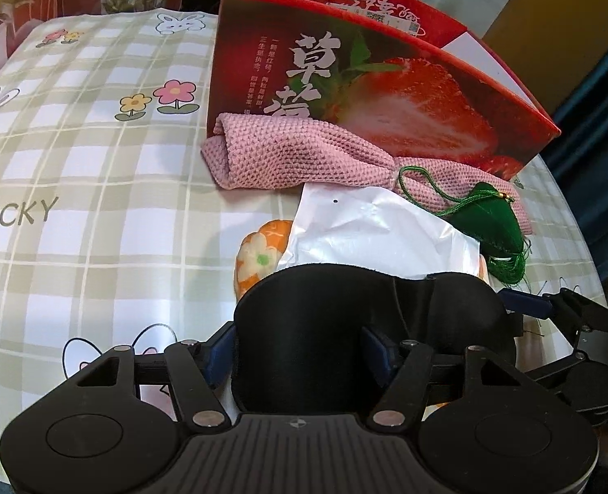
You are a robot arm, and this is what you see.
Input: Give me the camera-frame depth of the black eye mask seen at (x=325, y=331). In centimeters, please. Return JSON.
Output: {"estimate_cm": 14.5}
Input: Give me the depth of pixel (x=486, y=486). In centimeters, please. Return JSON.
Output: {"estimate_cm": 3.4}
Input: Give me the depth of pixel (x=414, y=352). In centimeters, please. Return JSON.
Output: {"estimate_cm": 9.2}
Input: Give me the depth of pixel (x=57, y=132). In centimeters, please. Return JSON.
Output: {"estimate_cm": 18.7}
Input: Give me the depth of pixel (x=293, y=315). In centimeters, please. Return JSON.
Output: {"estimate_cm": 14.5}
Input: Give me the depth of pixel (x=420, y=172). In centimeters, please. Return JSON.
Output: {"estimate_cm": 23.4}
